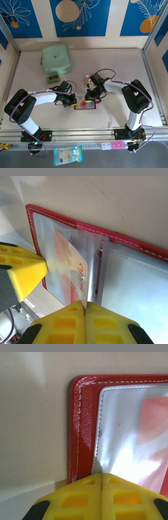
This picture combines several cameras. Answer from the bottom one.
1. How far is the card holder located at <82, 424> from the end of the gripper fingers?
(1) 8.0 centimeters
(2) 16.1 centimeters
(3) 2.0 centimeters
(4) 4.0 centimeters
(4)
